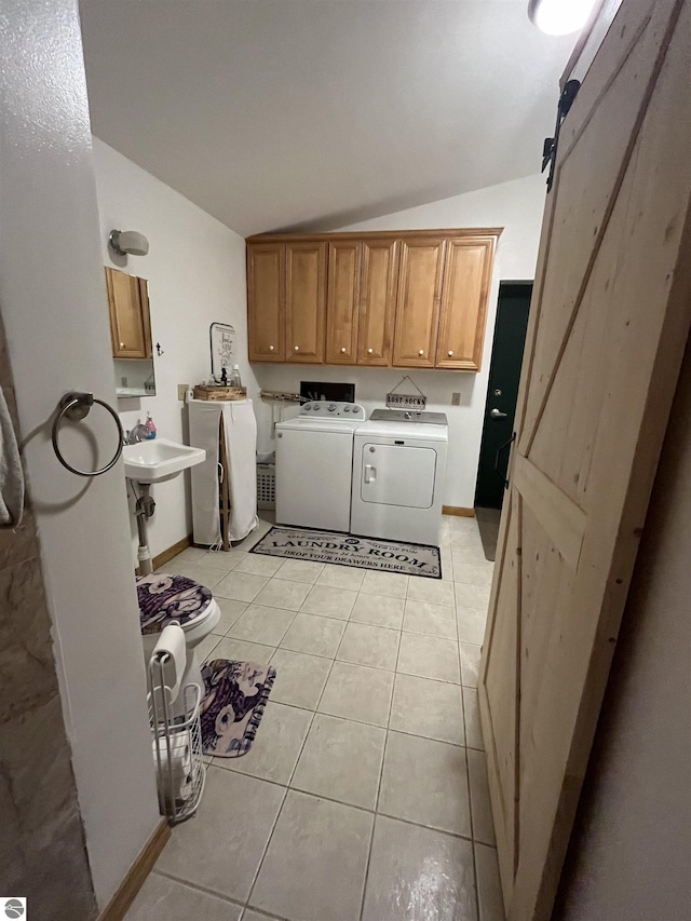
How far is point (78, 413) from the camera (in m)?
0.661
